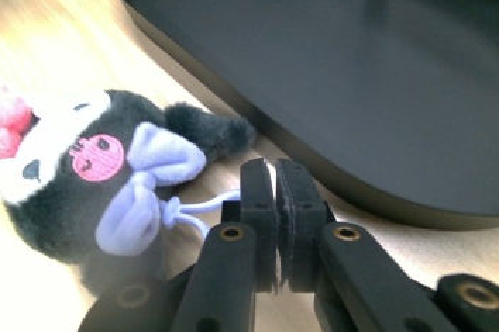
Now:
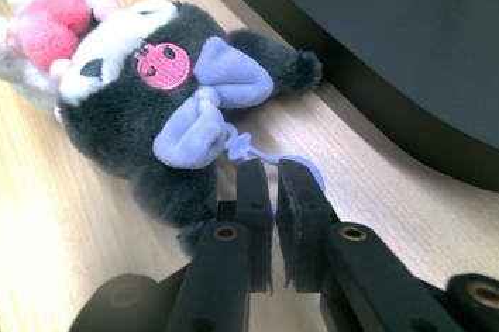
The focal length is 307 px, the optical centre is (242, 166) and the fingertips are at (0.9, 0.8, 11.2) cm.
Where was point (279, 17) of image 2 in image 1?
[214, 85]
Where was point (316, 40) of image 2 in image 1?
[246, 106]
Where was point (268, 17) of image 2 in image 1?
[208, 83]
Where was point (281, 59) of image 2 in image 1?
[213, 130]
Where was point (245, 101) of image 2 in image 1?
[180, 178]
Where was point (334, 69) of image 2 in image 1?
[269, 126]
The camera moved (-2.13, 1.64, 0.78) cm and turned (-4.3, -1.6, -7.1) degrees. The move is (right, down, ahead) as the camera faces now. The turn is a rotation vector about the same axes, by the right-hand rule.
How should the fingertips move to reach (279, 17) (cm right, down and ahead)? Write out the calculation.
Same point in image 1: (214, 85)
Lens distortion: small
Corrected for the turn = (214, 85) rotated by (4.3, 1.6, 7.1) degrees = (234, 58)
Shift in x = 234 − 279 = -45 px
Pixels from centre = 234 − 242 = -8 px
Depth = (focal length × move right − pixels from centre × move ahead) / shift = (307 × (-2.13) − (-8) × 0.78) / (-45) = (-653.91 − (-6.24)) / (-45) = -647.67 / (-45) = 14.4 cm
Right of the camera = (x − centre x) × depth / focal length = (279 − 242) × 14.4 / 307 = 1.7 cm
Down from the camera = (y − centre y) × depth / focal length = (17 − 166) × 14.4 / 307 = -7.0 cm
Offset = (right, down, depth) − fingertips = (1.7, -7.0, 14.4) − (0.9, 0.8, 11.2) = (0.8, -7.8, 3.2) cm
Between the fingers? no
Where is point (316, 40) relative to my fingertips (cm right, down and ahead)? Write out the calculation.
Same point in image 1: (246, 106)
Lens distortion: small
Corrected for the turn = (246, 106) rotated by (4.3, 1.6, 7.1) degrees = (264, 83)
Shift in x = 264 − 316 = -52 px
Pixels from centre = 264 − 242 = 22 px
Depth = (focal length × move right − pixels from centre × move ahead) / shift = (307 × (-2.13) − 22 × 0.78) / (-52) = (-653.91 − 17.16) / (-52) = -671.07 / (-52) = 12.9 cm
Right of the camera = (x − centre x) × depth / focal length = (316 − 242) × 12.9 / 307 = 3.1 cm
Down from the camera = (y − centre y) × depth / focal length = (40 − 166) × 12.9 / 307 = -5.3 cm
Offset = (right, down, depth) − fingertips = (3.1, -5.3, 12.9) − (0.9, 0.8, 11.2) = (2.2, -6.1, 1.7) cm
Between the fingers? no
